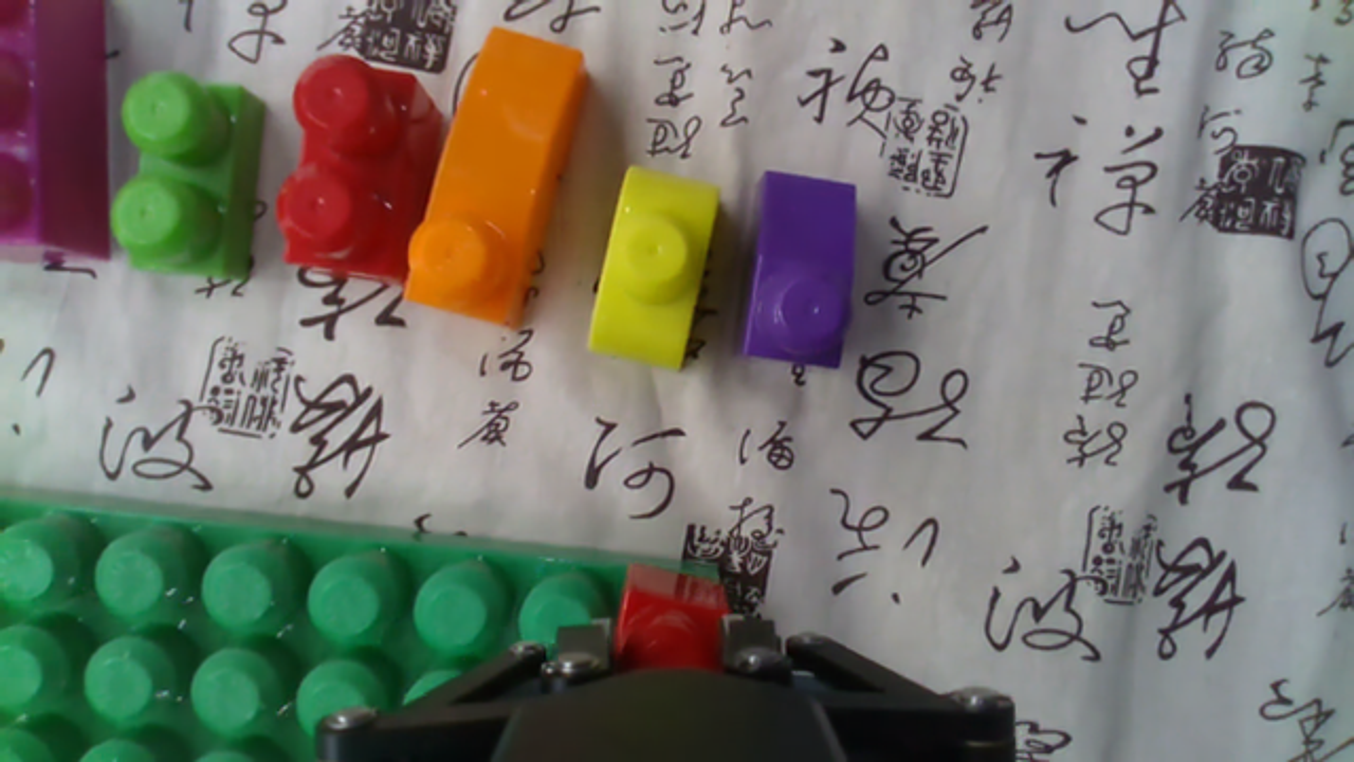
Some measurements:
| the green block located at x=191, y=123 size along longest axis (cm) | 5.8 |
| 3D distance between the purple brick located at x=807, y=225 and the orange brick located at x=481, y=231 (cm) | 10.2 |
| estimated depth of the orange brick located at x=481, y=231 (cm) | 27.5 |
